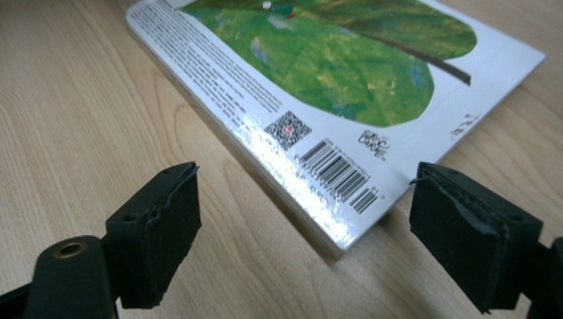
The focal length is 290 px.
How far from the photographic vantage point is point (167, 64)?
148mm

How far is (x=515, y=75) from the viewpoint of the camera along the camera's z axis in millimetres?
123

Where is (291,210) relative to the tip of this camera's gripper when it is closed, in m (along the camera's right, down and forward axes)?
(-0.004, 0.015, 0.007)

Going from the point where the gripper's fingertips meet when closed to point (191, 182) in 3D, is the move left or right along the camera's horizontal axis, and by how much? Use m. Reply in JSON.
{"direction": "left", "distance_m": 0.034}

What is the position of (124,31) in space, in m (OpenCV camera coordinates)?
(-0.096, -0.079, 0.176)

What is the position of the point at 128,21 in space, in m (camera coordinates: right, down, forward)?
(-0.091, -0.082, 0.171)

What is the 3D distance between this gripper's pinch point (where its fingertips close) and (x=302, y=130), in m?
0.02

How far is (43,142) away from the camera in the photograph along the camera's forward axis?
143 millimetres

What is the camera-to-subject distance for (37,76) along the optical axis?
164 mm

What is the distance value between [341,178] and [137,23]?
5.87 inches

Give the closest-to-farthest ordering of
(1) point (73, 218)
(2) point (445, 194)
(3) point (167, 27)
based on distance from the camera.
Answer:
(2) point (445, 194) < (1) point (73, 218) < (3) point (167, 27)

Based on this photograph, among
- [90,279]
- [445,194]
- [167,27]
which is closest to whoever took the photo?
[90,279]

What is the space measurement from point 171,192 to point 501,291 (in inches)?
3.10

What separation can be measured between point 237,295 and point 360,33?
129 millimetres

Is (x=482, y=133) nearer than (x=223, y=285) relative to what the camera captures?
No

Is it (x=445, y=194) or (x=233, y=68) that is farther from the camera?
(x=233, y=68)

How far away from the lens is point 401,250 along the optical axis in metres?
0.11

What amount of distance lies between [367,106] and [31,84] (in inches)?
7.20

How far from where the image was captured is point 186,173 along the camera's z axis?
0.08m

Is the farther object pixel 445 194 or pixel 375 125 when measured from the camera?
pixel 375 125

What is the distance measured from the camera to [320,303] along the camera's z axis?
104 millimetres

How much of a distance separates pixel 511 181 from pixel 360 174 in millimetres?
68

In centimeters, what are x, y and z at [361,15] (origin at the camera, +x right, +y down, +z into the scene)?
(4.2, -7.4, 14.8)

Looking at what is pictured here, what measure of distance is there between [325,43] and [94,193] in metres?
0.13

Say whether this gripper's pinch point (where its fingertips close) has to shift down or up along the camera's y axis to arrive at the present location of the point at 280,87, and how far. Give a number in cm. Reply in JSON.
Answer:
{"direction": "up", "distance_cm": 3.9}

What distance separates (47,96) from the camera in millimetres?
157

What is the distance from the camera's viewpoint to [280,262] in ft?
0.36
